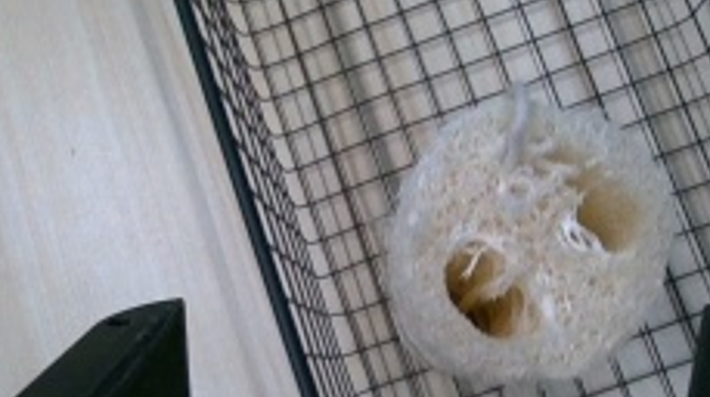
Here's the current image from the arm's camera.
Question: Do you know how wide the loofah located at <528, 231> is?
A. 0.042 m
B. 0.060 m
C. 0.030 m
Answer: B

